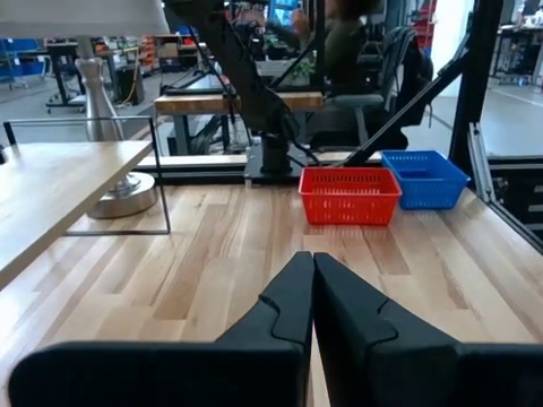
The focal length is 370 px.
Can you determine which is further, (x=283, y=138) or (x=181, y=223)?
(x=283, y=138)

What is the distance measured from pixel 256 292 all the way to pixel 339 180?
28.4 cm

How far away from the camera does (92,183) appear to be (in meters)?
0.38

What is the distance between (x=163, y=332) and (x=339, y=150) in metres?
0.51

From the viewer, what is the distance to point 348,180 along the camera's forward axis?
24.96 inches

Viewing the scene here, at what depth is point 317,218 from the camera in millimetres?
574

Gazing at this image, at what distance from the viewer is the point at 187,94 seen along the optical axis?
1.90m

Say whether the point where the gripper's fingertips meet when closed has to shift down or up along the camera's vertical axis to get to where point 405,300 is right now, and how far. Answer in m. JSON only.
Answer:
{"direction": "down", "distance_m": 0.090}

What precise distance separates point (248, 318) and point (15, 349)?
0.42 m

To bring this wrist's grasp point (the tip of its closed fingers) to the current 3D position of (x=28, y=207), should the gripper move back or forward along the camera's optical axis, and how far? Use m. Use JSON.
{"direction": "forward", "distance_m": 0.222}

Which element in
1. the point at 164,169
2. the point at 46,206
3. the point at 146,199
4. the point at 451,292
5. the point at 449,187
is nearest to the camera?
the point at 46,206

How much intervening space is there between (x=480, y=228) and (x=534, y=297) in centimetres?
15.8

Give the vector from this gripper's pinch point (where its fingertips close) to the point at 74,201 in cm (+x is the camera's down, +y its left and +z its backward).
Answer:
(-2.1, 19.3, -22.9)

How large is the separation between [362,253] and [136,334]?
0.977 ft

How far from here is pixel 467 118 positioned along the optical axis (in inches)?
26.15

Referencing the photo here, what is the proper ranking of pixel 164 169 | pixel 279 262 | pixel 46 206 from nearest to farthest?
pixel 46 206 → pixel 279 262 → pixel 164 169

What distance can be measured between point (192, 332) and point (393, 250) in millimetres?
286

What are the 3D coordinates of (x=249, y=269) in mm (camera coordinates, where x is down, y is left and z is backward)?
(87, 29, -481)

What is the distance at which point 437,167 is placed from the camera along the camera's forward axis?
0.69m

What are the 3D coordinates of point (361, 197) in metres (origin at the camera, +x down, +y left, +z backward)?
(-0.009, -0.135, -0.545)

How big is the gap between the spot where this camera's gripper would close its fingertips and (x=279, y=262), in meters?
0.39

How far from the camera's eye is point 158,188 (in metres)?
0.74

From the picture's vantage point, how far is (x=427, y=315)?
386mm

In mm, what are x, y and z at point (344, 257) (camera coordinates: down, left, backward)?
(73, -99, -494)

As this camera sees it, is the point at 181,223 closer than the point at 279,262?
No

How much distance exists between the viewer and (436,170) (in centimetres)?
69.1

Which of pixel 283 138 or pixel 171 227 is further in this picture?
pixel 283 138
